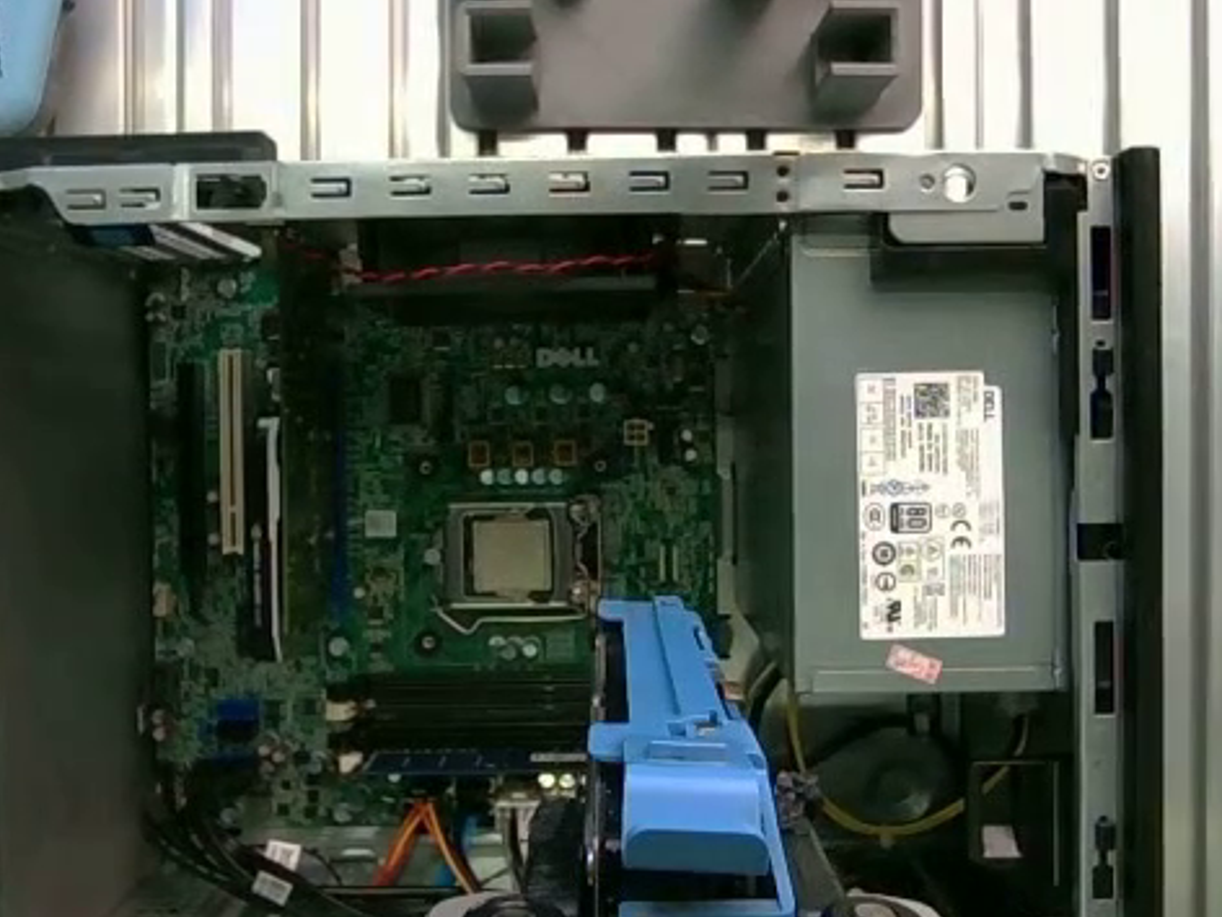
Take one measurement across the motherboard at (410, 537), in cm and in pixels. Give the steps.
Physical span ≈ 24.1 cm
Endpoints: (156, 541), (718, 534)
Apparent span = √((718 − 156)² + (541 − 534)²) = 562 px
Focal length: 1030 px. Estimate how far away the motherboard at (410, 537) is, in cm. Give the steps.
Distance from the camera = focal length × physical span / apparent span = 1030 × 24.1 / 562 = 44.2 cm
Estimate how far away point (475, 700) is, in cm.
43.5
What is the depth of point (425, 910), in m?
0.39
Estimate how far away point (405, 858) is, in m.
0.40
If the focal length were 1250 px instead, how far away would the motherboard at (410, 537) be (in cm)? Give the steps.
Distance from the camera = focal length × physical span / apparent span = 1250 × 24.1 / 562 = 53.6 cm
